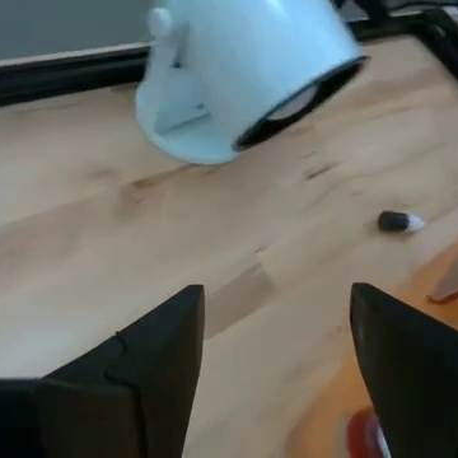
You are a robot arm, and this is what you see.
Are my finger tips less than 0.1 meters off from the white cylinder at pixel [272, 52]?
nope
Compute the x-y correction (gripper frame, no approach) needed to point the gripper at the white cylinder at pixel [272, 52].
0.006 meters right, 0.072 meters up
